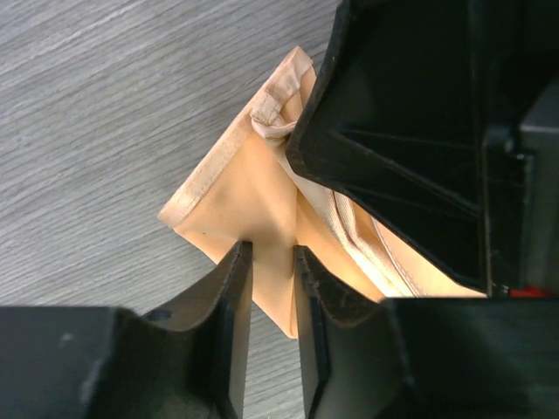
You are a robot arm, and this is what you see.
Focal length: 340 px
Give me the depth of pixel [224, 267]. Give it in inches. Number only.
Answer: 4.5
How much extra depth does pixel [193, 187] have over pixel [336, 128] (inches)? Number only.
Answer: 1.9
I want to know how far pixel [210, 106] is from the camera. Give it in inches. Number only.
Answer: 6.1
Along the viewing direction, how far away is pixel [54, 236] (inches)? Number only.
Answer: 6.5
